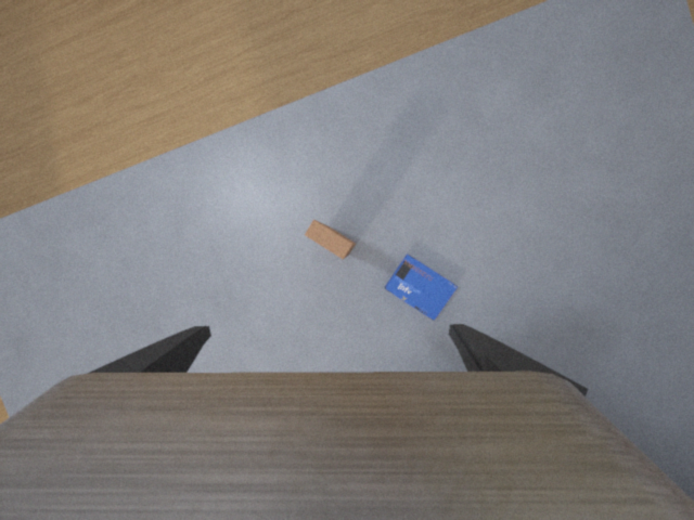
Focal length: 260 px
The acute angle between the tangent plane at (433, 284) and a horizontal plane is 0°.
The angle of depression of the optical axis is 85°.
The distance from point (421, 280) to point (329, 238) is 16.6cm.
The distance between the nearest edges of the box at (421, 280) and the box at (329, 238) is 7.0cm.
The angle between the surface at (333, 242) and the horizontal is 1°.
